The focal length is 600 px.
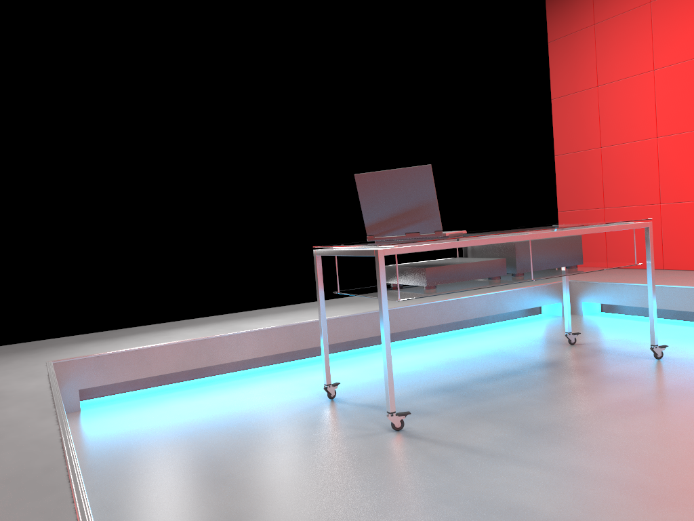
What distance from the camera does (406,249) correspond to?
222 cm

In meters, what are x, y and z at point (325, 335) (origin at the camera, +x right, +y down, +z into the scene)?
(-0.09, 0.33, 2.66)

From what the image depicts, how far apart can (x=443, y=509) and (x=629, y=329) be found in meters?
2.59

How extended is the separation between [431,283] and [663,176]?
9.73ft

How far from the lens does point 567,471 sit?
1.77m

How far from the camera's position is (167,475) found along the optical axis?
6.47ft

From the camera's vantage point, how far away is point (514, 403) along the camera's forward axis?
243cm

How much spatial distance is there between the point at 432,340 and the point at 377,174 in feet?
5.69

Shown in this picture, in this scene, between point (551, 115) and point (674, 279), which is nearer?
point (674, 279)

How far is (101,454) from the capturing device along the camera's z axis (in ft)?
7.28

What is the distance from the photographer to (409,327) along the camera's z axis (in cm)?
371

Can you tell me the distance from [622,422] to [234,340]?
1899mm

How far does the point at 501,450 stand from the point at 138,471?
1.21 metres

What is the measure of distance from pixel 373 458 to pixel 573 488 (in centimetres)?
63

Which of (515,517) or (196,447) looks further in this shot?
(196,447)

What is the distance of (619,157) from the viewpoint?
4.82 metres

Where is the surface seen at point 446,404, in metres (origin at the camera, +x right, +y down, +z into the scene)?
(0.41, 0.60, 2.49)

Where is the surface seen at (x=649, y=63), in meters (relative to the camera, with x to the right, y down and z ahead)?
(2.28, -1.48, 4.52)

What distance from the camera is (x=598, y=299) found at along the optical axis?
13.7 ft

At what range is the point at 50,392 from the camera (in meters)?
2.18

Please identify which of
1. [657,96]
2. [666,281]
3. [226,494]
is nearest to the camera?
[226,494]

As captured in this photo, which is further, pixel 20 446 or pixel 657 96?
pixel 657 96

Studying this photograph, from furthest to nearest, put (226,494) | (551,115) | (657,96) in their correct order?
(551,115), (657,96), (226,494)
